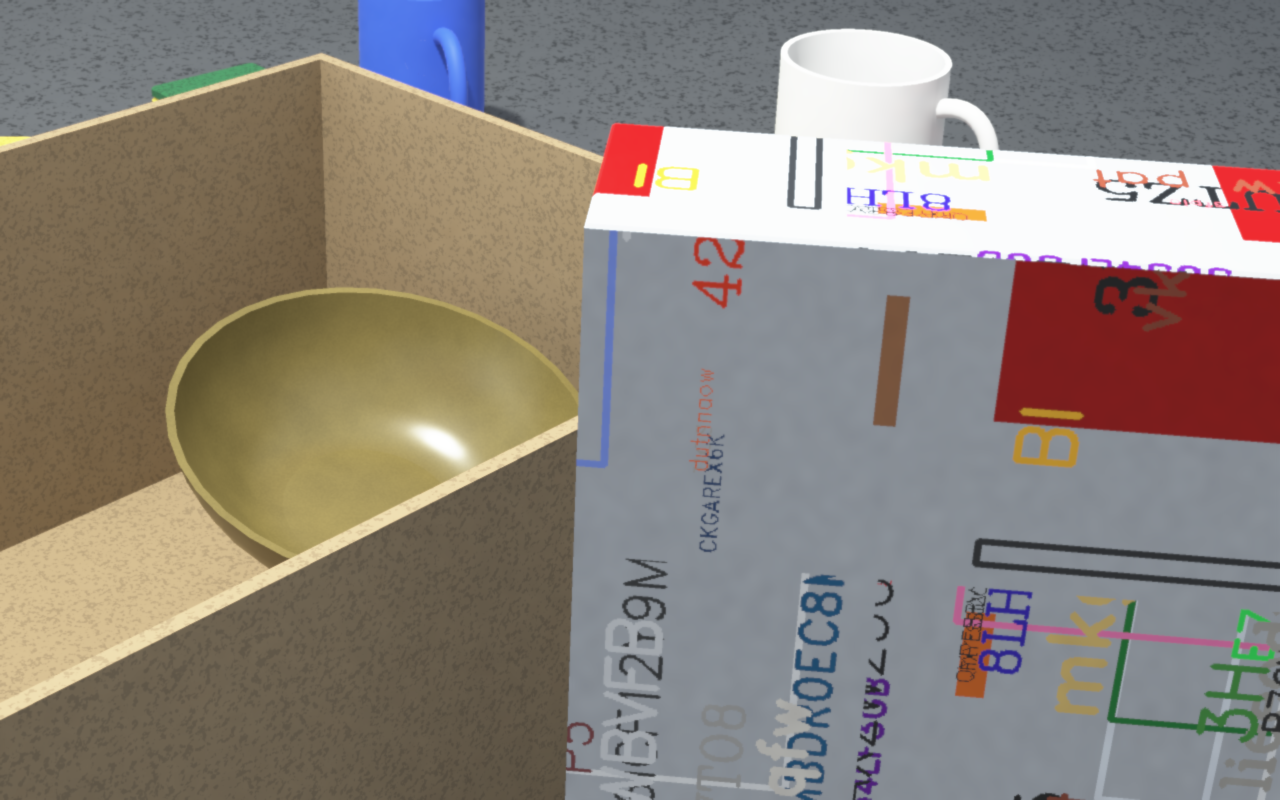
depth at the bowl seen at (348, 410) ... 812 millimeters
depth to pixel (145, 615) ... 813 millimeters
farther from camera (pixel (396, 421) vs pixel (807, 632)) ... pixel (396, 421)
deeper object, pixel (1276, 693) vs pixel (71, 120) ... pixel (71, 120)
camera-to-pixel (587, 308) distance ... 433 millimeters
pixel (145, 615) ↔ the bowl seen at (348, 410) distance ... 112 millimeters
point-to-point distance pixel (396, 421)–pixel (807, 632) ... 376 millimeters
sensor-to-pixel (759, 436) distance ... 443 millimeters
